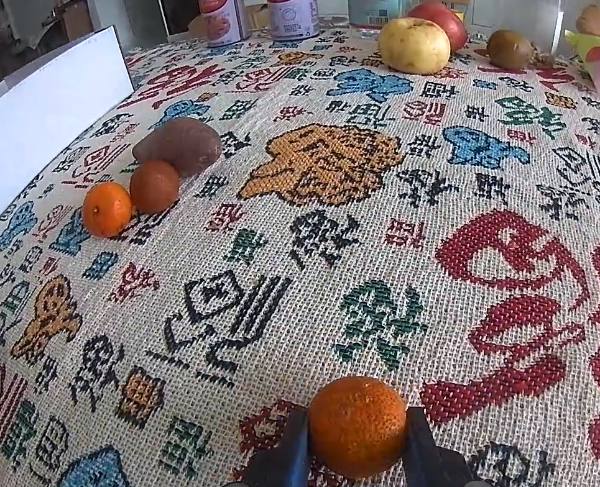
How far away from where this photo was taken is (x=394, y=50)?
0.32m

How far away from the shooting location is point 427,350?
13.3 cm

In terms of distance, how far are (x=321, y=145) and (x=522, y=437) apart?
7.98 inches

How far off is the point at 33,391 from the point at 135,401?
69 millimetres

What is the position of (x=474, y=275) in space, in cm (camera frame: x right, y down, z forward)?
(7.5, 1.2, 15.4)

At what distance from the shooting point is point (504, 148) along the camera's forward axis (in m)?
0.22

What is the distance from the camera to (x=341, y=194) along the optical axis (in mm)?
206

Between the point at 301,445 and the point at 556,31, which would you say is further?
the point at 556,31

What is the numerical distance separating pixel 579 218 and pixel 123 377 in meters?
0.24

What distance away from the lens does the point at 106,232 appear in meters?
0.21

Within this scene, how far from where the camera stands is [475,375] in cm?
12.2

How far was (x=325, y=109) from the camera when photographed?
0.941ft

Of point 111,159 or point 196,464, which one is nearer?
point 196,464

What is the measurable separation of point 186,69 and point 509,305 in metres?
0.47

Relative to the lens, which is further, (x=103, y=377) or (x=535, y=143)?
(x=535, y=143)

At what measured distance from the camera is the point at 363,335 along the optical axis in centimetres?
14.2

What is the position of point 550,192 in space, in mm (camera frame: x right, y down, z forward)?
(139, -36, 184)

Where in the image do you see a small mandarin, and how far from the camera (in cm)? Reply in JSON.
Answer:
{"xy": [358, 426], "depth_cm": 9.8}
